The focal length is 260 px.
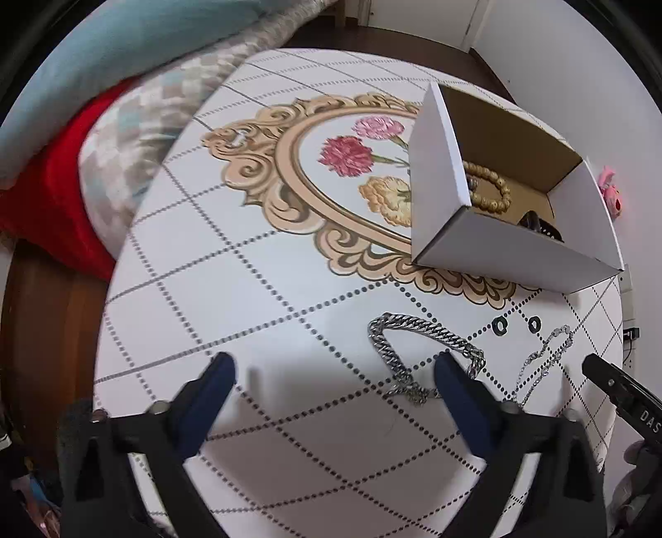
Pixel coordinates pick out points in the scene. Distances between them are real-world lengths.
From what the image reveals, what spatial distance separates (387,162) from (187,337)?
0.193 m

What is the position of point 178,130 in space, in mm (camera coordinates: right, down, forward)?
(-189, -184, 226)

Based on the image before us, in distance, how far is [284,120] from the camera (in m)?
0.195

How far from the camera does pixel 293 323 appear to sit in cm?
14.5

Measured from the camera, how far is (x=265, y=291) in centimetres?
15.0

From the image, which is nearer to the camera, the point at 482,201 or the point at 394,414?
the point at 394,414

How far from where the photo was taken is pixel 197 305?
0.144m

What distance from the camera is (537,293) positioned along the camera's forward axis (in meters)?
0.160

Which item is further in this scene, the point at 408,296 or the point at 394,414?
the point at 408,296

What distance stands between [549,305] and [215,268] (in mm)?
262

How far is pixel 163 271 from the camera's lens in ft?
0.488

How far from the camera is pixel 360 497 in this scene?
0.115m

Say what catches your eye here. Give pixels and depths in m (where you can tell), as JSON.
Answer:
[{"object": "white counter", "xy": [257, 265], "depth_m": 0.154}, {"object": "black band", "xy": [542, 226]}, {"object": "tan wooden bead bracelet", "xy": [488, 193]}, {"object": "heavy silver curb-link chain bracelet", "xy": [419, 328]}]

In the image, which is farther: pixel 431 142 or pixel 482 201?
pixel 482 201

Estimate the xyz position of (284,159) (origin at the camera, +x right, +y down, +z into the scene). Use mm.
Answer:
(-38, -95, 180)

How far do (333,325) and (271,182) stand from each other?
0.367 ft

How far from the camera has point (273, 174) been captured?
175 mm

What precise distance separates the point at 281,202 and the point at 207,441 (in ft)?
0.547
